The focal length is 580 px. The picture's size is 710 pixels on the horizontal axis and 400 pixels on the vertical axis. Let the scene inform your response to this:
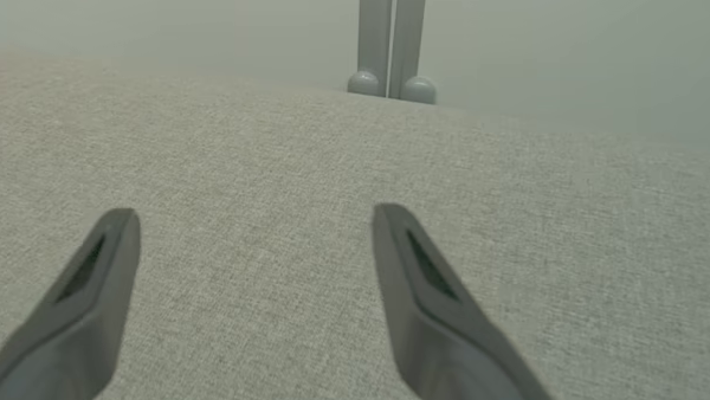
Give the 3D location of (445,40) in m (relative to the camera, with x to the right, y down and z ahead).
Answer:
(0.101, -0.182, 0.697)

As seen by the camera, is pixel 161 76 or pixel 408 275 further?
pixel 161 76

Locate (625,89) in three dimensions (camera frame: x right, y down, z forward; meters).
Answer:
(0.277, -0.116, 0.674)

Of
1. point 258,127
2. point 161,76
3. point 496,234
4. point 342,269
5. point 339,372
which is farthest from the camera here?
point 161,76

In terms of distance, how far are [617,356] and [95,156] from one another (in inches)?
10.20

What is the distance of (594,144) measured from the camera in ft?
1.161

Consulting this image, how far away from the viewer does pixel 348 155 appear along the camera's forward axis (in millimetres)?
321

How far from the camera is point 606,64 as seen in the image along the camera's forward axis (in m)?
0.665

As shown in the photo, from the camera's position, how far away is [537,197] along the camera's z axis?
29.8cm

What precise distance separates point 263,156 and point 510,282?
139mm

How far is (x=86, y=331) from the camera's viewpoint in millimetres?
77

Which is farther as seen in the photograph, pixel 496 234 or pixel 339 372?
pixel 496 234

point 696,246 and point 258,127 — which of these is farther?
point 258,127

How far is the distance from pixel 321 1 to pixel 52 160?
1.552 feet

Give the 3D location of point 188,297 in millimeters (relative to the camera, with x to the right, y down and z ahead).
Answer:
(-66, 39, 227)

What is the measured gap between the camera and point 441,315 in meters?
0.086

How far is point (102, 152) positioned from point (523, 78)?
51.5 cm

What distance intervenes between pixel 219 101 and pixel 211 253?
16.3cm

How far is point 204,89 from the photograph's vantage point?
39.6 centimetres

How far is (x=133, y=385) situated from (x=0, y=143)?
210 millimetres

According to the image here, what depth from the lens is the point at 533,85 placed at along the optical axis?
0.699 metres

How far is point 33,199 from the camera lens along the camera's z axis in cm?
27.4

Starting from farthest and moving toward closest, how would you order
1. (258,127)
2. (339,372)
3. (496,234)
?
(258,127)
(496,234)
(339,372)
